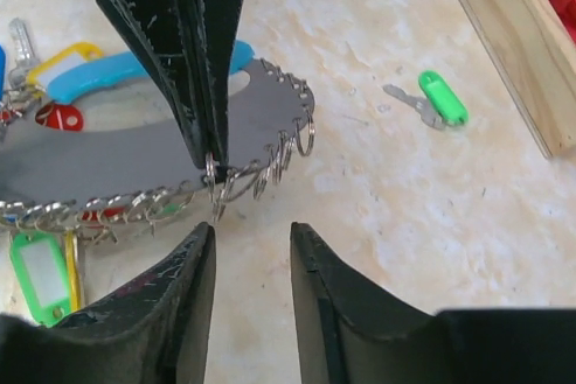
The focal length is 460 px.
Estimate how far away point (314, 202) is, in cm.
28.2
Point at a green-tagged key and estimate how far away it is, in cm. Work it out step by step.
Location: (439, 95)
Edges: (423, 73), (463, 124)
Apparent size = √((463 - 423)² + (124 - 73)²) = 65 px
Actual size ≈ 4.7 cm
Distance = focal length · actual size / apparent size = 460 · 4.7 / 65 = 33.3 cm
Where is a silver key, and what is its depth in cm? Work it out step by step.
Location: (429, 116)
Edges: (392, 84), (444, 125)
Apparent size = √((444 - 392)² + (125 - 84)²) = 66 px
Actual size ≈ 4.8 cm
Distance = focal length · actual size / apparent size = 460 · 4.8 / 66 = 33.5 cm
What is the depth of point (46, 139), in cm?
20.7
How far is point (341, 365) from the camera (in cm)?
6.7
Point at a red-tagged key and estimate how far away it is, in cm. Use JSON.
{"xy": [55, 116], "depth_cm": 24.5}
